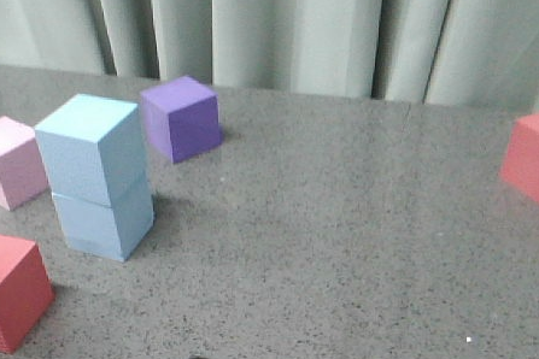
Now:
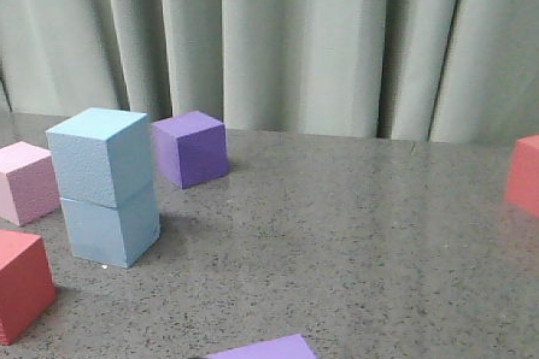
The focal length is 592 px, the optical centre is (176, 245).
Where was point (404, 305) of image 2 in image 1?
[399, 304]
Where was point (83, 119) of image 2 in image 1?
[72, 113]
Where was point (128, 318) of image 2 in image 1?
[127, 321]
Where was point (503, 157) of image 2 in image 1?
[499, 123]
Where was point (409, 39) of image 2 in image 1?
out of view
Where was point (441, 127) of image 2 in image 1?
[439, 85]
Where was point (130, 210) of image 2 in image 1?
[125, 205]
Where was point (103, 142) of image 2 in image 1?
[94, 144]
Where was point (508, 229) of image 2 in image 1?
[502, 213]
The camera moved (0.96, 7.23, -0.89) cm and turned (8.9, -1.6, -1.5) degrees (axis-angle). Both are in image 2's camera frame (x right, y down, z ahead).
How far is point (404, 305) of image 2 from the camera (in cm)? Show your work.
Match in image 1: (399, 304)
Lens distortion: small
Corrected for the turn = (399, 304) rotated by (-8.9, 1.6, 1.5) degrees = (422, 407)
Disparity in y = 407 - 305 = 102 px
Pixels from centre = 407 - 245 = 162 px
Depth = (focal length * move down - pixels from centre * move ahead) / disparity = (592 * 7.23 - 162 * (-0.89)) / 102 = (4280.16 - (-144.18)) / 102 = 4424.34 / 102 = 43.4 cm
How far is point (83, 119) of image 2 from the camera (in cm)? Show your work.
Match in image 1: (72, 113)
Lens distortion: small
Corrected for the turn = (72, 113) rotated by (-8.9, 1.6, 1.5) degrees = (93, 205)
Disparity in y = 205 - 119 = 86 px
Pixels from centre = 205 - 245 = -40 px
Depth = (focal length * move down - pixels from centre * move ahead) / disparity = (592 * 7.23 - (-40) * (-0.89)) / 86 = (4280.16 - 35.6) / 86 = 4244.56 / 86 = 49.4 cm
